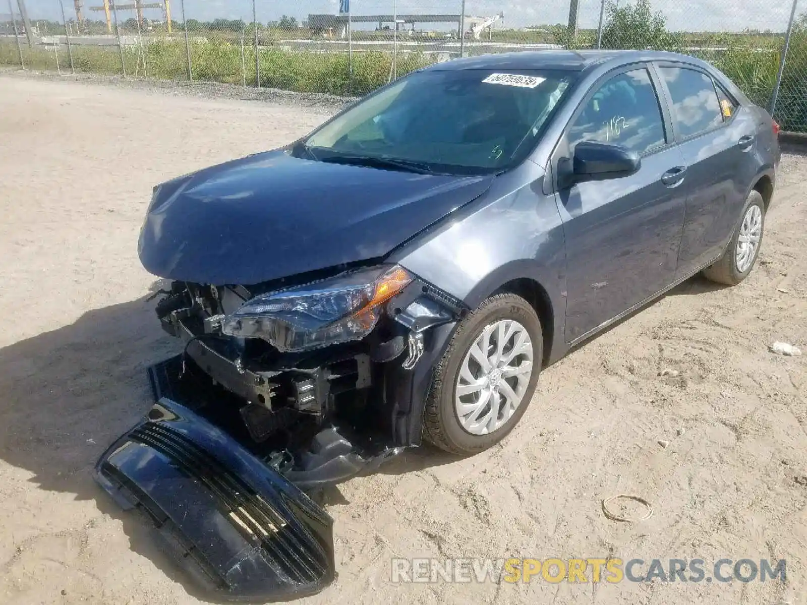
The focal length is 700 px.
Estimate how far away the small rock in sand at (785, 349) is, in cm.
430.5
